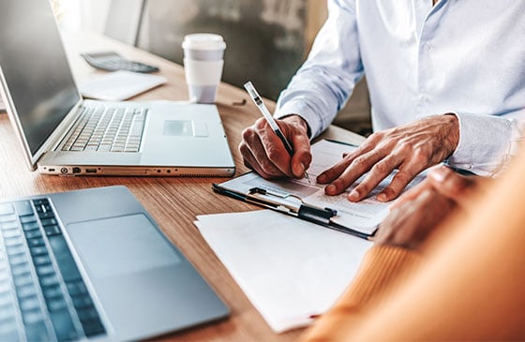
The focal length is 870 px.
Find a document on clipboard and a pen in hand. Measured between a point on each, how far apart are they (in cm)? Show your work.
Document on clipboard: pixel (314, 194), depth ≈ 107.4 cm
Pen in hand: pixel (270, 120), depth ≈ 116.1 cm
Difference across the image ≈ 11.1 cm
Depth difference = 116.1 - 107.4 = 8.7 cm
Straight-line distance = √(difference across the image² + depth difference²) = √(11.1² + 8.7²) = 14.1 cm
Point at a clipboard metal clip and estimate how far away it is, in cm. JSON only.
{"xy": [291, 206], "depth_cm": 102.3}
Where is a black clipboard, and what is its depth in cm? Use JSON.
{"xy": [291, 208], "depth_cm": 102.3}
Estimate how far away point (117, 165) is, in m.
1.112
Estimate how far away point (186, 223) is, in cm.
100.2
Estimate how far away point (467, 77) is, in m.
1.338
